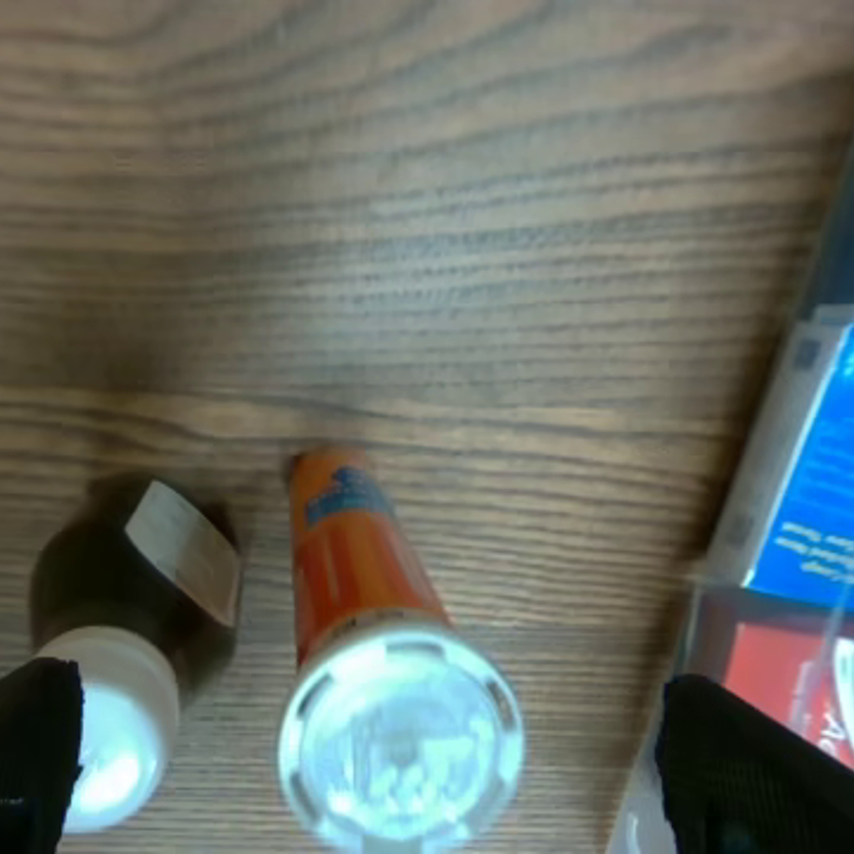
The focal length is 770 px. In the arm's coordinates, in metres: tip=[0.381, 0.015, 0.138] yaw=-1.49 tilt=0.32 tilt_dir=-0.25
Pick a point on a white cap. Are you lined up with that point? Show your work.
White cap: at (131, 696)
Going straight down, the gripper lands at: (355, 678)
Gap right in the image ≈ -0.036 m
Gap up in the image ≈ -0.017 m
Image right, in the arm's axes = (cos(yaw), sin(yaw)) = (cos(-1.49), sin(-1.49)) = (0.081, -0.997)
Image up, in the arm's axes = (-sin(yaw), cos(yaw)) = (0.997, 0.081)
Move = gap right × image right + gap up × image up = -0.036 × (0.081, -0.997) + (-0.017) × (0.997, 0.081) = (-0.020, 0.035) m
New position = tip + move = (0.381, 0.015) + (-0.020, 0.035) = (0.361, 0.050) m
Distance to move = √((-0.020)² + 0.035²) = 0.040 m
Lined up (within 0.02 m)? 0.040 ≥ 0.02, so no
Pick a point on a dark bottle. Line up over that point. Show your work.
Dark bottle: at (136, 572)
Going straight down, the gripper lands at: (355, 678)
Gap right in the image ≈ -0.041 m
Gap up in the image ≈ -0.010 m (measured parallel to the ground, though from here the point appears above the landing spot)
Image right, in the arm's axes = (cos(yaw), sin(yaw)) = (cos(-1.49), sin(-1.49)) = (0.081, -0.997)
Image up, in the arm's axes = (-sin(yaw), cos(yaw)) = (0.997, 0.081)
Move = gap right × image right + gap up × image up = -0.041 × (0.081, -0.997) + (-0.010) × (0.997, 0.081) = (-0.013, 0.040) m
New position = tip + move = (0.381, 0.015) + (-0.013, 0.040) = (0.368, 0.055) m
Distance to move = √((-0.013)² + 0.040²) = 0.042 m
Lined up already (within 0.02 m)? 0.042 ≥ 0.02, so no
